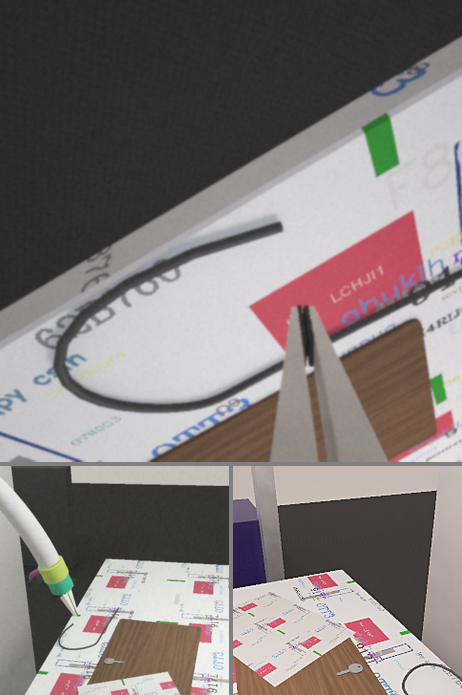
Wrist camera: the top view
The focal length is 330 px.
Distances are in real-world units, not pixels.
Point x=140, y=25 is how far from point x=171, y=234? around 614 mm
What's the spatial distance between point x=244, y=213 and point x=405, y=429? around 305 mm
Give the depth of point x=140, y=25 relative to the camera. around 613 mm
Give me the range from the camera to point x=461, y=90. around 128 mm
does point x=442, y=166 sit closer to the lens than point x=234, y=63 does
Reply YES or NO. YES
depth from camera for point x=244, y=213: around 137 mm
